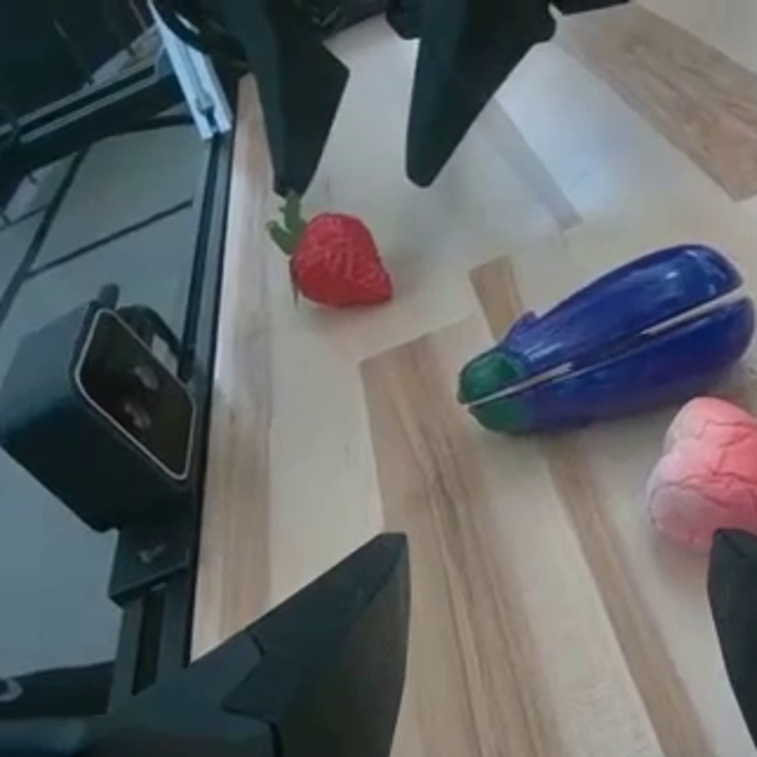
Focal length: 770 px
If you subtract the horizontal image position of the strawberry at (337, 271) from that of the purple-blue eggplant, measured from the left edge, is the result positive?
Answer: yes
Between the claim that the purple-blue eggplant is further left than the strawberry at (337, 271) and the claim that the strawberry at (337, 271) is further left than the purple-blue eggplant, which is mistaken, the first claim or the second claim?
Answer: the first claim
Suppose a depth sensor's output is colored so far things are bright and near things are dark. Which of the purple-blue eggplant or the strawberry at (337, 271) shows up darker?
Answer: the purple-blue eggplant
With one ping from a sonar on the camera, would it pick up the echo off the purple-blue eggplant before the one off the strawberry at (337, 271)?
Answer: yes
